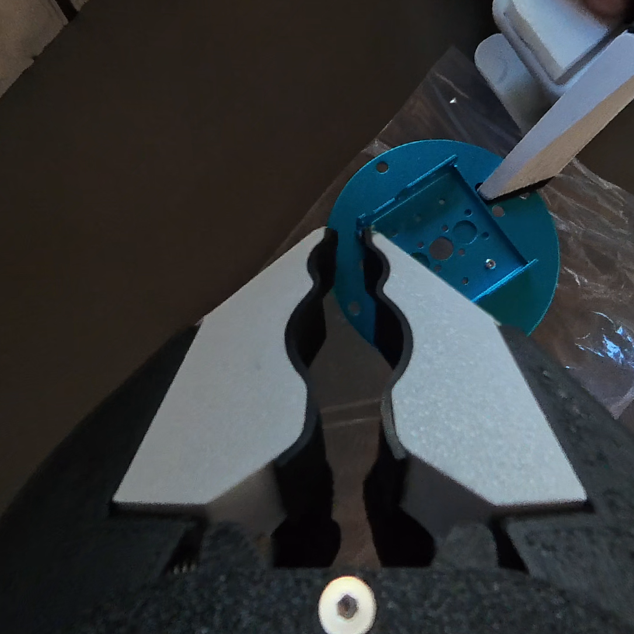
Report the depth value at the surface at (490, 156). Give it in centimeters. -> 15.6
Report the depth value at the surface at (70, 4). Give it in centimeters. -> 22.4
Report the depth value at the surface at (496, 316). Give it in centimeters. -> 14.7
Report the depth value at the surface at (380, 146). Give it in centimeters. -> 22.2
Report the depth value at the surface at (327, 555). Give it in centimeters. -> 22.8
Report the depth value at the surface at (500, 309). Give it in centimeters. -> 14.7
